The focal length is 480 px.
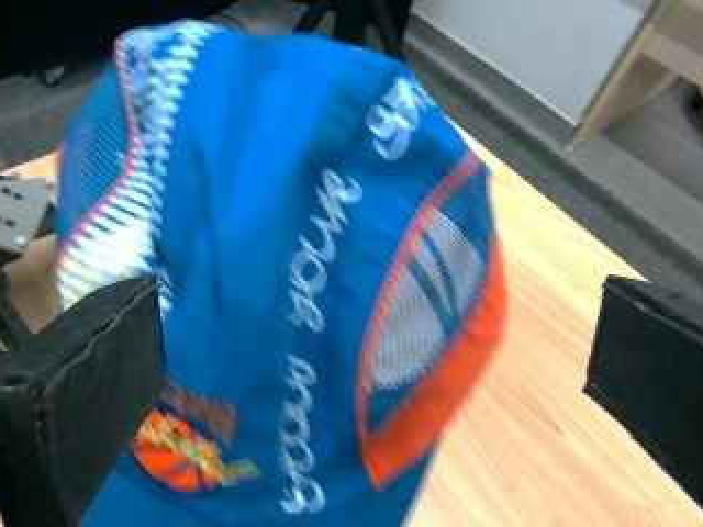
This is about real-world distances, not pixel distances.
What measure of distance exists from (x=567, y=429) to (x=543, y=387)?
0.04 m

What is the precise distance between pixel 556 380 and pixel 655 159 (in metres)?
1.48

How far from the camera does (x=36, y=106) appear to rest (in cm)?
134.8

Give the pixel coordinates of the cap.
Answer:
(299,273)

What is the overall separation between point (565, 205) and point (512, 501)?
1.22 meters

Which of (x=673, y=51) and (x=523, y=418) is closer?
(x=523, y=418)

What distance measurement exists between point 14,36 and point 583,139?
164.4 cm

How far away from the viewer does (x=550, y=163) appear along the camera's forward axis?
1.49 m

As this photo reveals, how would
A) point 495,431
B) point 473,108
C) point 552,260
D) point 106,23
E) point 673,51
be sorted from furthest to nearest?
point 473,108 > point 106,23 > point 673,51 > point 552,260 > point 495,431

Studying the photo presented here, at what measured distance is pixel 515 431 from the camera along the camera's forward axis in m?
0.36

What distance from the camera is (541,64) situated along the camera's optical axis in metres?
1.44

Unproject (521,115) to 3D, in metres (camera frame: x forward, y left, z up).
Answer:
(1.572, -0.554, 0.484)

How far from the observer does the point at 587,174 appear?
1473 millimetres

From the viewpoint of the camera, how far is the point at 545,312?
0.43m

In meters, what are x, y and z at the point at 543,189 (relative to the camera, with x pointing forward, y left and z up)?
(1.418, -0.563, 0.216)

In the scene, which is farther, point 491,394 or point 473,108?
point 473,108

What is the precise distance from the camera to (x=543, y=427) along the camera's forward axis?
368mm

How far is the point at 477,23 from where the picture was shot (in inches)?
60.25
